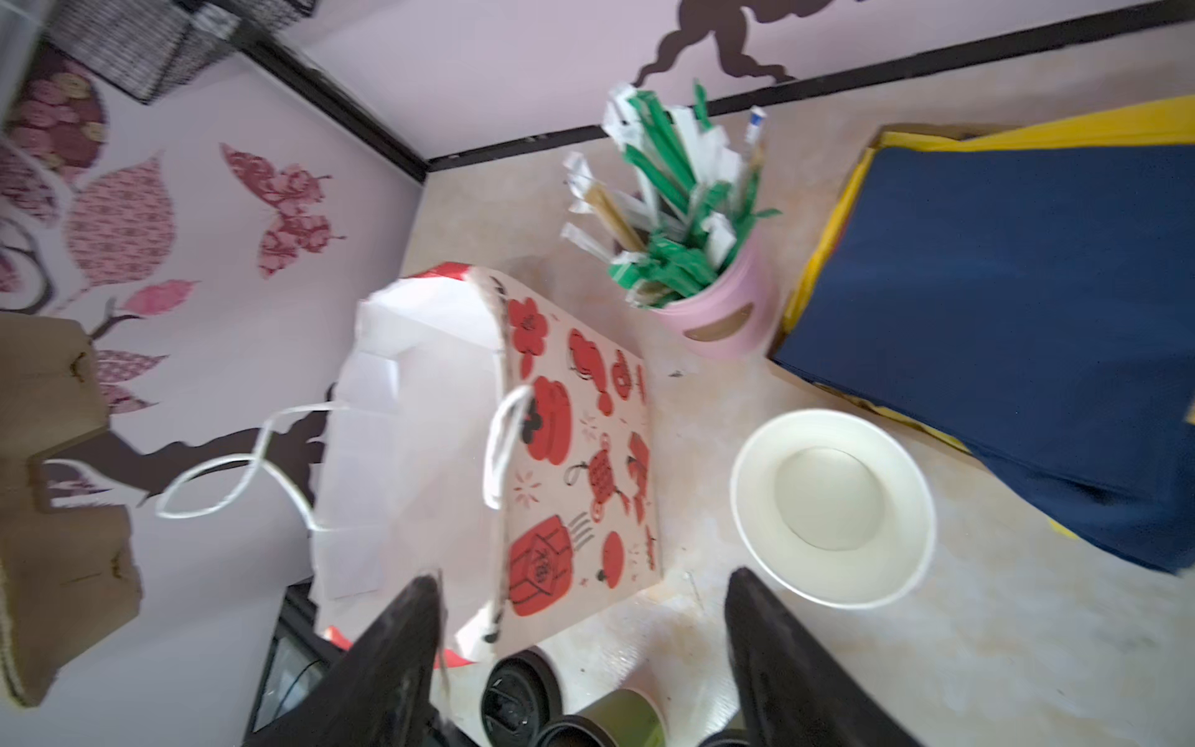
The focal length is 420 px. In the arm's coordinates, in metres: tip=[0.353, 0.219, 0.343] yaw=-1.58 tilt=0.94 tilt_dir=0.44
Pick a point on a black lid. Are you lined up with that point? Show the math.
Black lid: at (520, 701)
Spot straight below the gripper: (771, 534)
Gap right in the picture ≈ -0.251 m
Gap up in the picture ≈ -0.149 m
Picture right, in the arm's axes = (cos(yaw), sin(yaw)) = (cos(-1.58), sin(-1.58)) = (-0.009, -1.000)
Picture up, in the arm's axes = (-sin(yaw), cos(yaw)) = (1.000, -0.009)
Move = gap right · picture right + gap up · picture up = -0.251 · (-0.009, -1.000) + (-0.149) · (1.000, -0.009) = (-0.147, 0.252) m
Target = tip + move = (0.353, 0.219) + (-0.147, 0.252) = (0.206, 0.471) m
Distance to move = √((-0.147)² + 0.252²) = 0.292 m
Lined up (within 0.02 m)? 0.292 ≥ 0.02, so no
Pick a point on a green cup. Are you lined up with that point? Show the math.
Green cup: at (620, 722)
Spot straight below the gripper: (771, 534)
Gap right in the picture ≈ -0.120 m
Gap up in the picture ≈ -0.127 m
Picture right, in the arm's axes = (cos(yaw), sin(yaw)) = (cos(-1.58), sin(-1.58)) = (-0.009, -1.000)
Picture up, in the arm's axes = (-sin(yaw), cos(yaw)) = (1.000, -0.009)
Move = gap right · picture right + gap up · picture up = -0.120 · (-0.009, -1.000) + (-0.127) · (1.000, -0.009) = (-0.126, 0.121) m
Target = tip + move = (0.353, 0.219) + (-0.126, 0.121) = (0.227, 0.340) m
Distance to move = √((-0.126)² + 0.121²) = 0.175 m
Lined up (within 0.02 m)? 0.175 ≥ 0.02, so no
